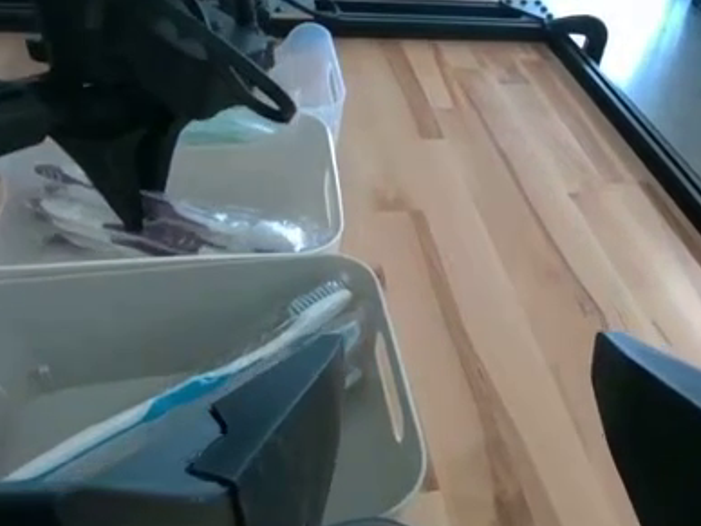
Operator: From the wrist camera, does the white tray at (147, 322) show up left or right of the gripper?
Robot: left
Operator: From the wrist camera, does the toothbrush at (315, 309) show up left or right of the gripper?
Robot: left
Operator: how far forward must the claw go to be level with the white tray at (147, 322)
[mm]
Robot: 174
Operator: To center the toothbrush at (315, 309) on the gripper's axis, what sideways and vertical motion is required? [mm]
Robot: left 65, then down 66
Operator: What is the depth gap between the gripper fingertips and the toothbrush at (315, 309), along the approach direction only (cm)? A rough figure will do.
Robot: 16
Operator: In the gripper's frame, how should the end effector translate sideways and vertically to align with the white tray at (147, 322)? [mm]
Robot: left 154, then down 78
